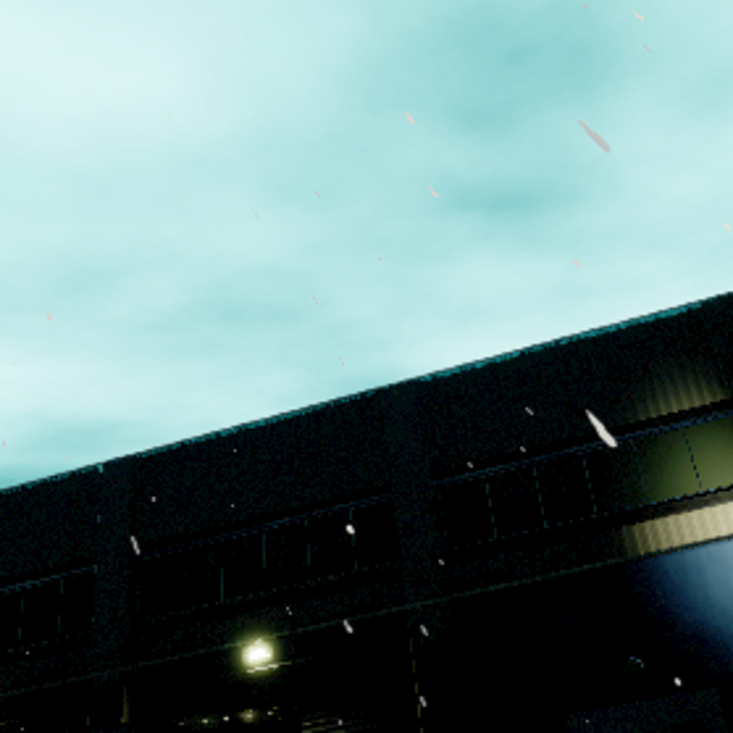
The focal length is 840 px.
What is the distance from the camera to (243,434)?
74.8 feet

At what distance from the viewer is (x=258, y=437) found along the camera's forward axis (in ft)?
74.1

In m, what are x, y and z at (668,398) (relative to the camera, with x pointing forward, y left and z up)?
(18.60, -6.83, -0.65)

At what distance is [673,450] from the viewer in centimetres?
1839

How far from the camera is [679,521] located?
17862mm

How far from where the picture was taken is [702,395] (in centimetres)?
1829

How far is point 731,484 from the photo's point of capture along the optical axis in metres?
17.7

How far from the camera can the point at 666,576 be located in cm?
1770

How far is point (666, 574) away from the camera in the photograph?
17708 millimetres

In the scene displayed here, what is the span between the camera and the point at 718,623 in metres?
17.1
